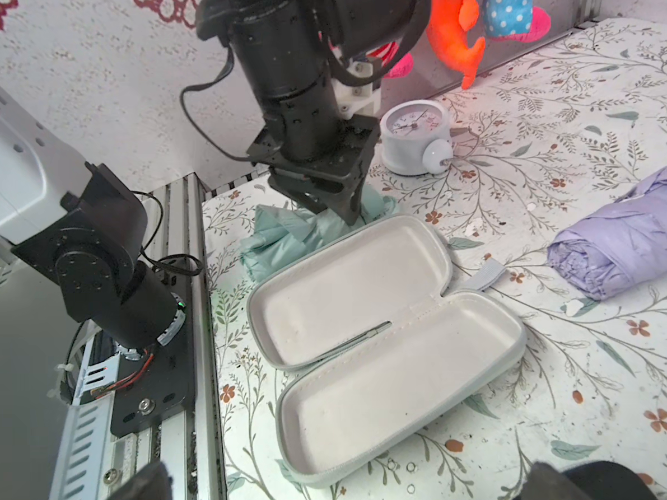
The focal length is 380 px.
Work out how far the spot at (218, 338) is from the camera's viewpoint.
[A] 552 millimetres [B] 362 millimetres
B
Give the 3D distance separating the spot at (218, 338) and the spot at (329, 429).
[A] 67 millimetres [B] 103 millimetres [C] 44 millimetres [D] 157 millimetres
D
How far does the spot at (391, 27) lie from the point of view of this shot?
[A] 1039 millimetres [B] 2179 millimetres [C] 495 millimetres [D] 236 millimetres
D
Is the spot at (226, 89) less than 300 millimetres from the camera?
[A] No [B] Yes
A
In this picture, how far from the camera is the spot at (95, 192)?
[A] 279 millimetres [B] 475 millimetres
A
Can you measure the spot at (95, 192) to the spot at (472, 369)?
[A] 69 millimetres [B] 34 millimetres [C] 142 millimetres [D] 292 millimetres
D
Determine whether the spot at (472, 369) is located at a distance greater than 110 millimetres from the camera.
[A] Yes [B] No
A
